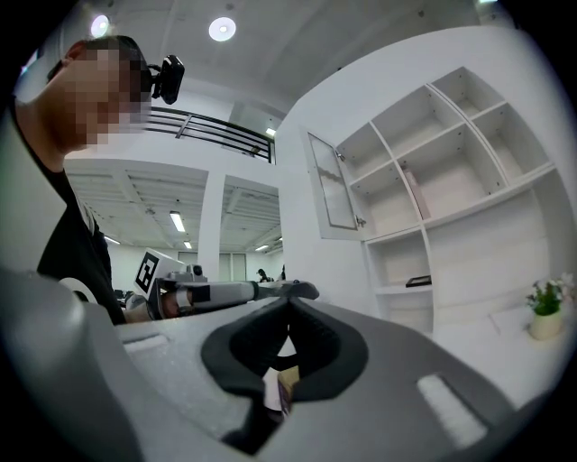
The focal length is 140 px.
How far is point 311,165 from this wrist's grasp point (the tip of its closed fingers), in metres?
0.593

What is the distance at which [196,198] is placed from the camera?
2321 millimetres

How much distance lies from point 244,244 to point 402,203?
17.814 ft

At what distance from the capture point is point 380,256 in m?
0.681

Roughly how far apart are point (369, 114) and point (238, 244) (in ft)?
18.323

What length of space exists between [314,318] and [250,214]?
3.168m

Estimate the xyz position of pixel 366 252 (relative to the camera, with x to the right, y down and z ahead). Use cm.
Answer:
(38.5, 11.1, 61.9)

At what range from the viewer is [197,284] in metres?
0.144

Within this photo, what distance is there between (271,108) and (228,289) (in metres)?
4.216

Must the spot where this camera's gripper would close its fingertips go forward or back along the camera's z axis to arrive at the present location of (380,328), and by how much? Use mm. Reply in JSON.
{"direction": "back", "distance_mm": 53}

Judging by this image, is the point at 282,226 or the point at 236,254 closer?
the point at 282,226

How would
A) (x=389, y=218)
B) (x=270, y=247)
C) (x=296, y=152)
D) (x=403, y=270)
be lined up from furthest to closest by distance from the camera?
1. (x=270, y=247)
2. (x=296, y=152)
3. (x=389, y=218)
4. (x=403, y=270)

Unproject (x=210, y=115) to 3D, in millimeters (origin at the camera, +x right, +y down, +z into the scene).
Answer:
(-1704, -2475, 2193)

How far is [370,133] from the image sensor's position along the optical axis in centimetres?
67.2

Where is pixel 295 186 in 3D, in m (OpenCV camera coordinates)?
(0.077, -0.536, 1.627)

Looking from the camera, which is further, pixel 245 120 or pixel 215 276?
pixel 245 120

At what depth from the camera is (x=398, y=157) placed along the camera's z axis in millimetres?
485

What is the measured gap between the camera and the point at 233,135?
2.158 metres

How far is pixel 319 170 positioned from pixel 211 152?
1659 mm

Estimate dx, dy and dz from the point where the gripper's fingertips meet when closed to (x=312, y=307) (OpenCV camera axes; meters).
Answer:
(0.024, 0.004, -0.016)

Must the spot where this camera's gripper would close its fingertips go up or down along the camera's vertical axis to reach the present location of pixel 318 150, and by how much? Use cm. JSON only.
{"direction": "up", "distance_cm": 48.3}

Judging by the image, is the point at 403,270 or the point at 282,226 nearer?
the point at 403,270

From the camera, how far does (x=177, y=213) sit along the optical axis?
2.162 meters

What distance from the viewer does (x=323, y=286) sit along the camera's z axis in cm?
114.3

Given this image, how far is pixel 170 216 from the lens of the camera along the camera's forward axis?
217.5 cm

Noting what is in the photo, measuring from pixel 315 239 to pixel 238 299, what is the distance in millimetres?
1177

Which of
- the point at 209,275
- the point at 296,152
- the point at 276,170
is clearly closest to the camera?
the point at 209,275
